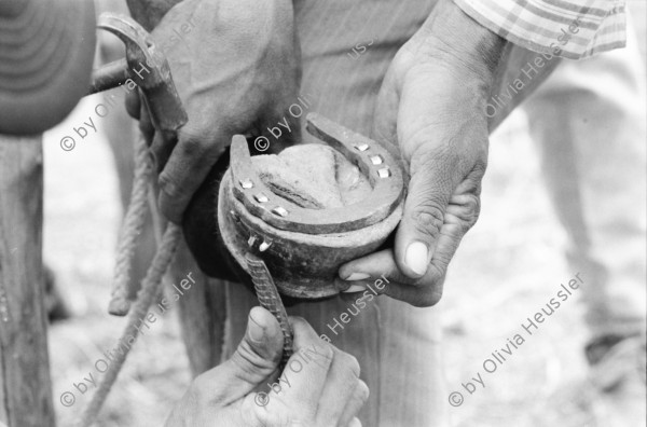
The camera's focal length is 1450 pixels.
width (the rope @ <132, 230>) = 1.2 cm
